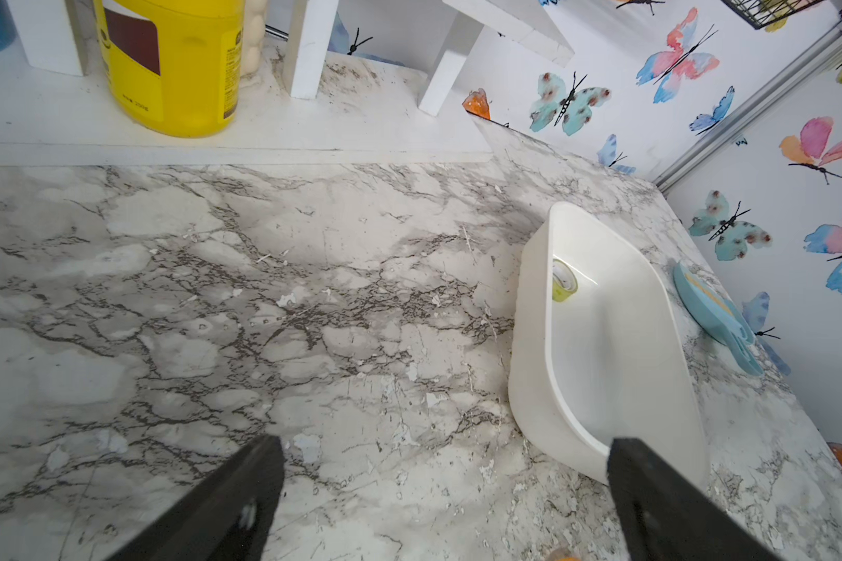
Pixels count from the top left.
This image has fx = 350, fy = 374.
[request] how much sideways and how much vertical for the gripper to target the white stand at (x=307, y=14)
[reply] Left: 10.7 centimeters and up: 12.2 centimeters.
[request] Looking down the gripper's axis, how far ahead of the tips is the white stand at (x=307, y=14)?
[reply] About 25.9 centimeters.
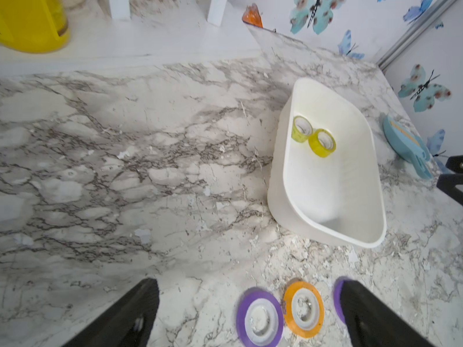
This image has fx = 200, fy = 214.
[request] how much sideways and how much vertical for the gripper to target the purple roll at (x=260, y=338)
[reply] Right: 1.2 centimeters and down: 14.2 centimeters.
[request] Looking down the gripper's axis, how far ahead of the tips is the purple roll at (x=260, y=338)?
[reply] About 4.9 centimeters.
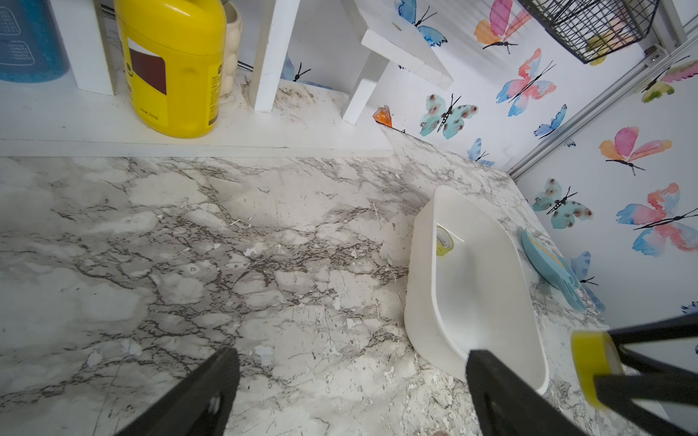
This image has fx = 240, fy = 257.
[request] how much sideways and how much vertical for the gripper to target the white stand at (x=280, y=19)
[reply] Left: 7.4 centimeters and up: 14.9 centimeters.
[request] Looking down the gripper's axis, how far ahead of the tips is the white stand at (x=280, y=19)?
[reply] About 25.0 centimeters.
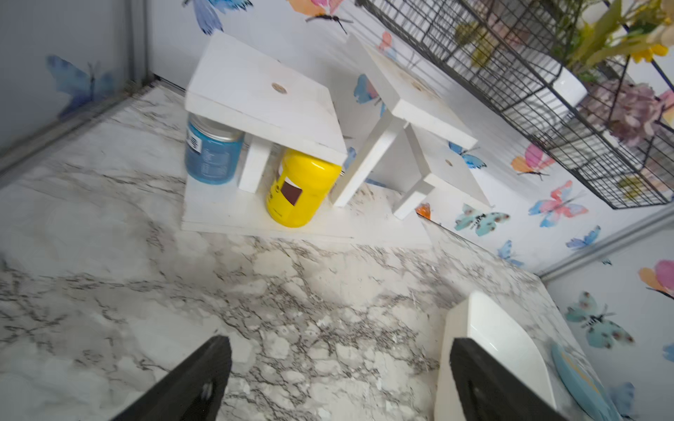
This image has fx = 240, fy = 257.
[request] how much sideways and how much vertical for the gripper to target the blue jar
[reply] Left: 14.4 centimeters and up: 3.8 centimeters.
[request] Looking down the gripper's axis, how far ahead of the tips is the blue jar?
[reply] About 21.5 centimeters.
